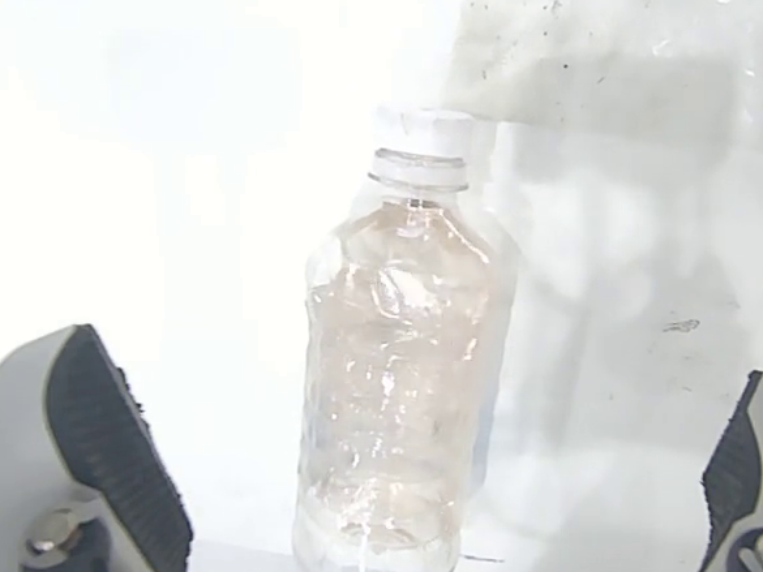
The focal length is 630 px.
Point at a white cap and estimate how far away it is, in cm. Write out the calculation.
Location: (428, 132)
Edge pixels: (374, 127), (472, 137)
Span in the image = sqrt((472 - 374)^2 + (137 - 127)^2) = 99 px
Physical span: about 2.9 cm
Depth = focal length * physical span / span in the image = 630 * 2.9 / 99 = 18.5 cm
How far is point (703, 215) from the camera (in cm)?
21.9
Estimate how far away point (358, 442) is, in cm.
20.9
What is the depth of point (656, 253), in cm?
22.6
